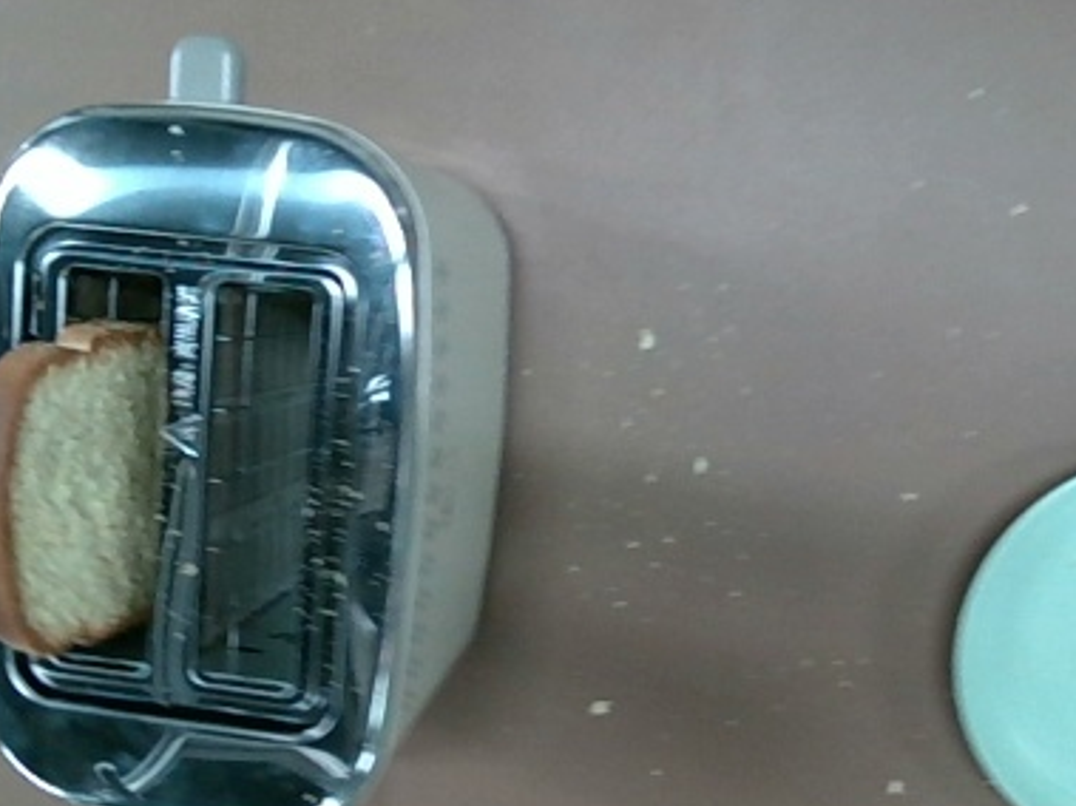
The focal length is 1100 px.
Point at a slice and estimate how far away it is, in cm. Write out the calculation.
Pixel: (61, 435)
Edge pixels: (52, 654), (68, 328)
Span in pixels = √((68 - 52)² + (654 - 328)²) = 326 px
True span ≈ 10.6 cm
Distance = focal length · true span / span in pixels = 1100 · 10.6 / 326 = 35.8 cm
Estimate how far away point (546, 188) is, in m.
0.53
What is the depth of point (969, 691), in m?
0.52
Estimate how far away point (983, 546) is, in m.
0.53
